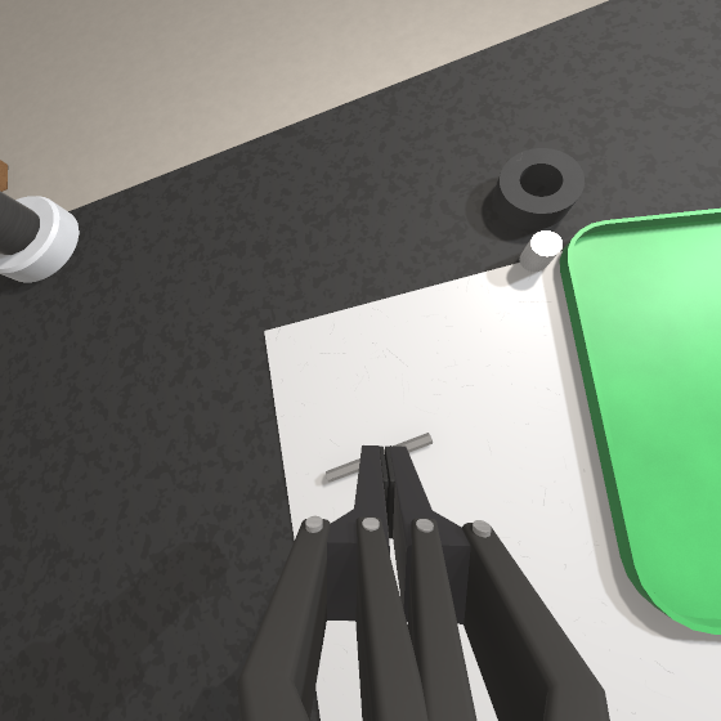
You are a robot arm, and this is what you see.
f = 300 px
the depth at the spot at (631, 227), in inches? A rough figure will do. 9 inches
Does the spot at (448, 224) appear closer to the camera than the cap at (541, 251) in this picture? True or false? false
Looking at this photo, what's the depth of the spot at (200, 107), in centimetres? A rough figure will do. 171 centimetres
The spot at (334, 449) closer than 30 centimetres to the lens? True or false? true
